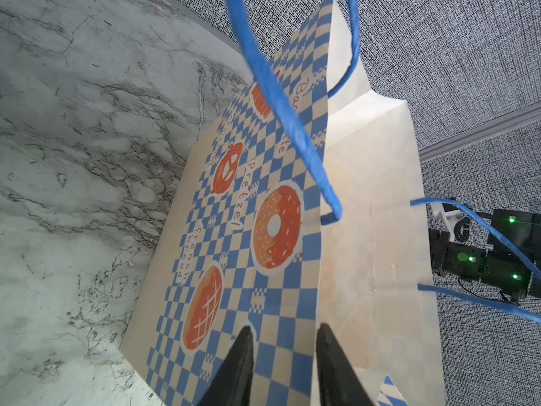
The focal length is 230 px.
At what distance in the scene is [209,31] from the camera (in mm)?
436

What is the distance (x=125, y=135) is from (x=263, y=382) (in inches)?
12.98

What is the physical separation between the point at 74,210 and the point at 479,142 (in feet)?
3.391

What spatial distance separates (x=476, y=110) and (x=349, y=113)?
2.279 ft

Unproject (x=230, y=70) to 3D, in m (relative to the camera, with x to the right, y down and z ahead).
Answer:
(-0.076, -0.243, 0.448)

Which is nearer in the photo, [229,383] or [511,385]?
[229,383]

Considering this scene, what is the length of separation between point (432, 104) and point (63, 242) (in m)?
0.877

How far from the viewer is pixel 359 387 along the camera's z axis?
0.198 ft

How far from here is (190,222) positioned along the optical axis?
0.228 m

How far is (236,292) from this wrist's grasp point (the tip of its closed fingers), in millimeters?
35

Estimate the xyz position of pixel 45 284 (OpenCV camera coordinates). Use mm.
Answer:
(-226, 77, 240)

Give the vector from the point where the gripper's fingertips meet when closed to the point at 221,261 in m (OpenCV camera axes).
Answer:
(-0.035, -0.016, 0.052)

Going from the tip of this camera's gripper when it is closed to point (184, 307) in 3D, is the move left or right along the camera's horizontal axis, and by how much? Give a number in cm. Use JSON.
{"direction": "left", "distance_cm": 6.7}

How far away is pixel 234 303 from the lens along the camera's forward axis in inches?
4.69

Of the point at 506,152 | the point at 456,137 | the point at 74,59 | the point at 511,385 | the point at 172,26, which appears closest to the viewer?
the point at 74,59

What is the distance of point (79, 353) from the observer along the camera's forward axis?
0.244m

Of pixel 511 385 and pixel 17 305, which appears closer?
pixel 17 305

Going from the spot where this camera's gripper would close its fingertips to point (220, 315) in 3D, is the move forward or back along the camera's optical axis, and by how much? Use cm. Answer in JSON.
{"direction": "forward", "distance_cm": 3.3}

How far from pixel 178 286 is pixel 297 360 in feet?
0.482

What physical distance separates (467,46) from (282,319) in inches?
28.41

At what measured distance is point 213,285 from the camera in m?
0.146

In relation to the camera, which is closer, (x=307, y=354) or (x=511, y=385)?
(x=307, y=354)

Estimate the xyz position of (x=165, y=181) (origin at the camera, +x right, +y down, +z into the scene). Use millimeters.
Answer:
(-148, -28, 330)

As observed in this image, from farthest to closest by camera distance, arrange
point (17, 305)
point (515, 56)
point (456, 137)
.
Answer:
point (456, 137)
point (515, 56)
point (17, 305)

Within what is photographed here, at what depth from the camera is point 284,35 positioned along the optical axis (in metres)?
0.500

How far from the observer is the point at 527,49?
1.579 feet

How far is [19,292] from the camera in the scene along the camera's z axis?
0.751ft
